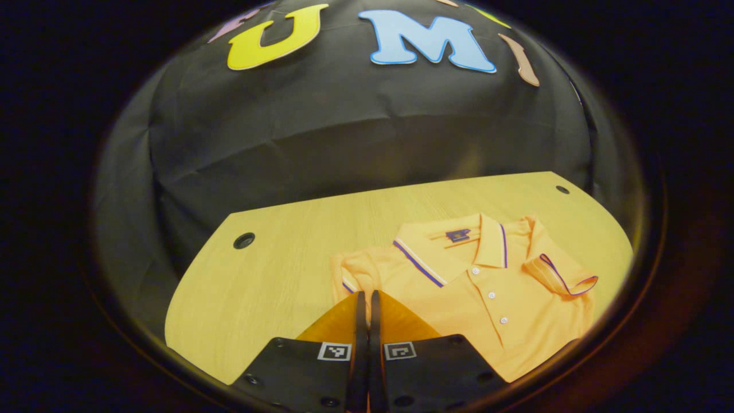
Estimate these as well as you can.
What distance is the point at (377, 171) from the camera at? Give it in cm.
I'd say 46.9 cm.

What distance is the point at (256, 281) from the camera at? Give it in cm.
I'd say 22.5 cm.

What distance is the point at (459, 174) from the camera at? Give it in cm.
I'd say 46.6 cm.

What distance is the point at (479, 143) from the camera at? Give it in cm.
I'd say 41.7 cm.

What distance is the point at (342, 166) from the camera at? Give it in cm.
I'd say 46.0 cm.

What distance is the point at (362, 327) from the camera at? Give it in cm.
I'd say 8.6 cm.

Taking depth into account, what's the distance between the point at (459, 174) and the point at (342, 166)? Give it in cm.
Looks like 32.5 cm.

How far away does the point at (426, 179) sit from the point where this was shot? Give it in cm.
That's 47.9 cm.

